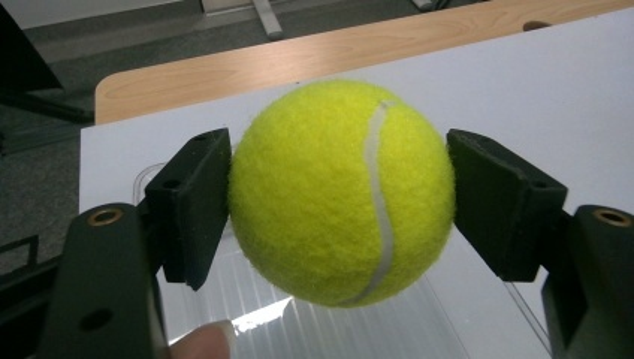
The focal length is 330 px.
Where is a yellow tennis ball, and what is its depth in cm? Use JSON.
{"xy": [341, 193], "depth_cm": 8.1}
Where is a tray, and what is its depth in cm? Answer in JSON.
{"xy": [352, 331], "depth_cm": 20.0}
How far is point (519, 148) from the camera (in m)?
0.287
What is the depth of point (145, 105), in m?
0.340
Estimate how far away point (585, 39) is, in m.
0.384
